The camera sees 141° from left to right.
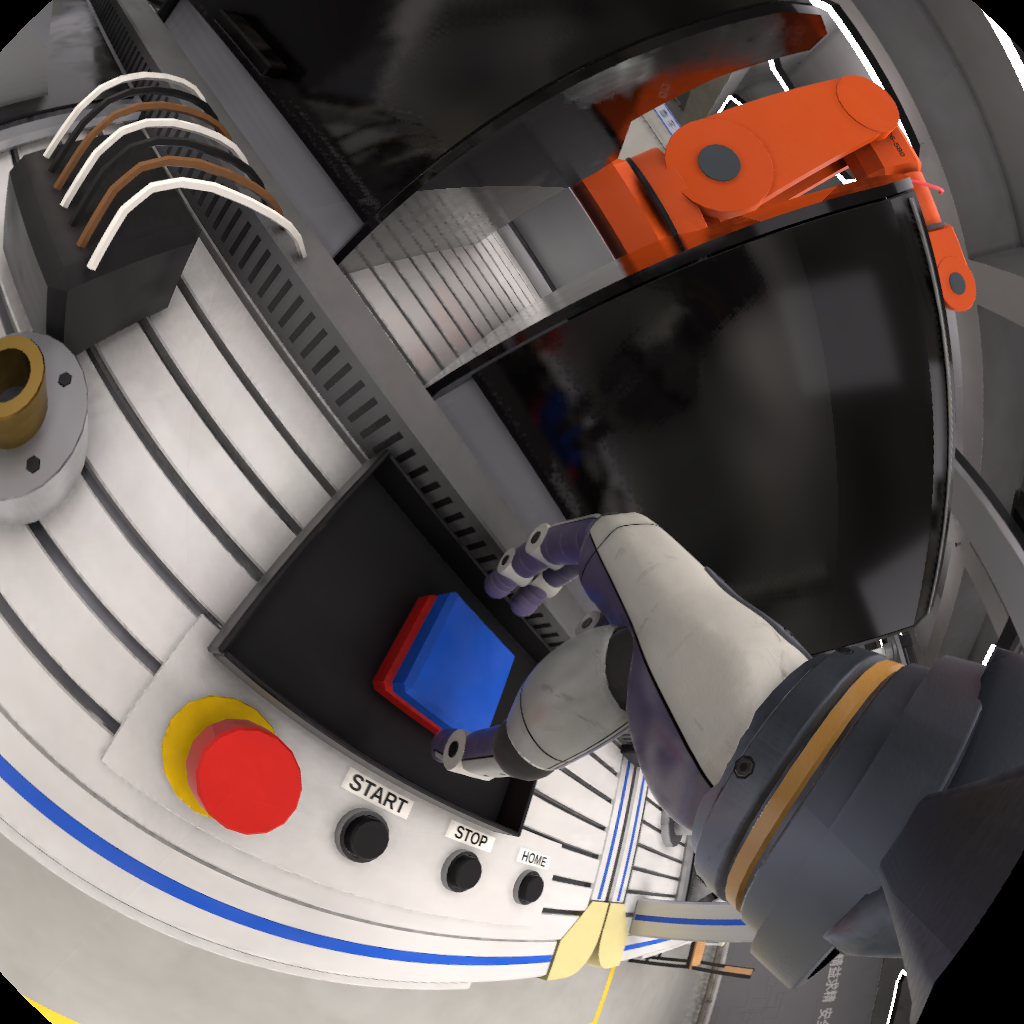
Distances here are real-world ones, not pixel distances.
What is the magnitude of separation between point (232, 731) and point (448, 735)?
83 millimetres

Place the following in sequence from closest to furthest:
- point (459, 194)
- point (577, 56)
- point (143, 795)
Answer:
point (143, 795), point (577, 56), point (459, 194)

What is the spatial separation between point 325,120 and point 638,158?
48.6 cm

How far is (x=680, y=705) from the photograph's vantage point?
0.07 meters

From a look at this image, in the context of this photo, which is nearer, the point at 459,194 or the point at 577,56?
the point at 577,56

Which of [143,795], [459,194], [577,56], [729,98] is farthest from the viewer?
[729,98]

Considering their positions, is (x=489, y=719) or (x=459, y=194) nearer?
(x=489, y=719)

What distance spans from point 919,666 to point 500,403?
9.21 inches

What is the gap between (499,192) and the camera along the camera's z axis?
257 mm

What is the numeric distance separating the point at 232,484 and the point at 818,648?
1.465 feet

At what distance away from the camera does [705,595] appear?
8.8cm

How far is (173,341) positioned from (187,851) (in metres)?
0.21

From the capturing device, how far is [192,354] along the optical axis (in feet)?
0.47

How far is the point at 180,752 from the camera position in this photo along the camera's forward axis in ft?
0.32

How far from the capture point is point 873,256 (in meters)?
0.12

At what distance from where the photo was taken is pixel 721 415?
0.21 metres

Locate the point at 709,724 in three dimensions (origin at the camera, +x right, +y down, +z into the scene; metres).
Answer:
(0.035, 0.038, 0.062)

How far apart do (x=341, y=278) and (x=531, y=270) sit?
418 millimetres

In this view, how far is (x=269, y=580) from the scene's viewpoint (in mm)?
137

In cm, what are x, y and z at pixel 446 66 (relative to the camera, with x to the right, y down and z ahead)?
(-3.3, -22.5, 12.0)

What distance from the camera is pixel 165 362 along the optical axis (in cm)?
13.7

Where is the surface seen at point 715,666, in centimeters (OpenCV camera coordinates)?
(3.9, 2.9, 6.8)
